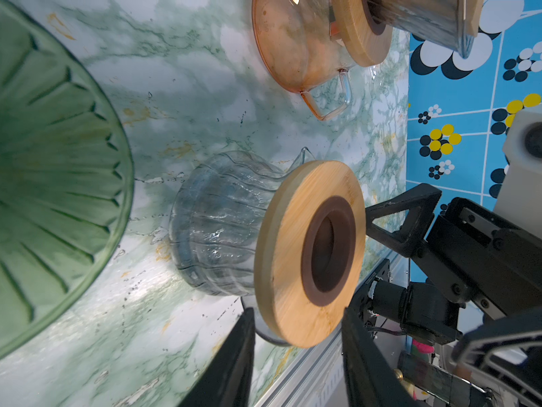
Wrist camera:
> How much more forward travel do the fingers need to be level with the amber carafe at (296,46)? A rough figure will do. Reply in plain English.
That'd be 16 cm.
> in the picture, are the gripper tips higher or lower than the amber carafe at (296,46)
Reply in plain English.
In the picture, the gripper tips appear lower than the amber carafe at (296,46).
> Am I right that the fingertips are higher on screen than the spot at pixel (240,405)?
Yes.
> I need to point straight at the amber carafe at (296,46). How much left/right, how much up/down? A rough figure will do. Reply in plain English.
The offset is 0 cm right and 10 cm up.
